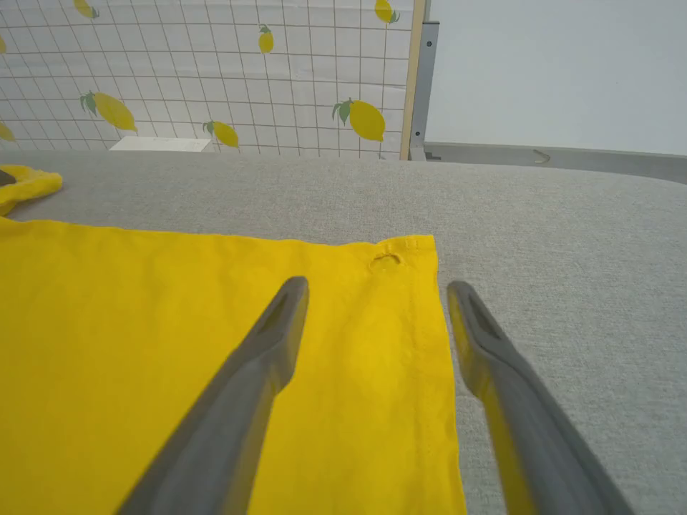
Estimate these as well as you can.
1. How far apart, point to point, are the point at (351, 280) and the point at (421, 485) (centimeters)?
10.6
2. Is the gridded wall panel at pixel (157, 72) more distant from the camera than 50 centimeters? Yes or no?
Yes.
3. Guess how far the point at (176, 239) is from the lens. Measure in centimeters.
23.5
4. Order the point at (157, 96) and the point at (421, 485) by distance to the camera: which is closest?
point at (421, 485)
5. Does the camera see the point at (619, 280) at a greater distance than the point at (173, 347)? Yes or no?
Yes.
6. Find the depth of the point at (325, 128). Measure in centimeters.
81.8
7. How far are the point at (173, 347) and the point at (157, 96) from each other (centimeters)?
82.4
